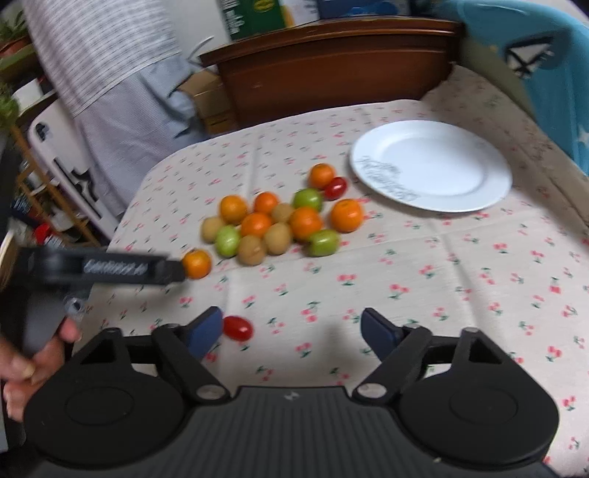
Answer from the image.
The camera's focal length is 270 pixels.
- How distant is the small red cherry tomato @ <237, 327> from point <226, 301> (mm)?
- 40 millimetres
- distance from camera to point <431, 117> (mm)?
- 375 millimetres
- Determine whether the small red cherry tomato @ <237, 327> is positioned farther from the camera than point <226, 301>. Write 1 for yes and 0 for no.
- 0
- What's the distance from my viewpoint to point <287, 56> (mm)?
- 402 millimetres
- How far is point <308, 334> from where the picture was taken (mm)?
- 200 millimetres
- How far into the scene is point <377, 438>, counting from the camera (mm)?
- 41 millimetres
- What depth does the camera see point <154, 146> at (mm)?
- 623 millimetres
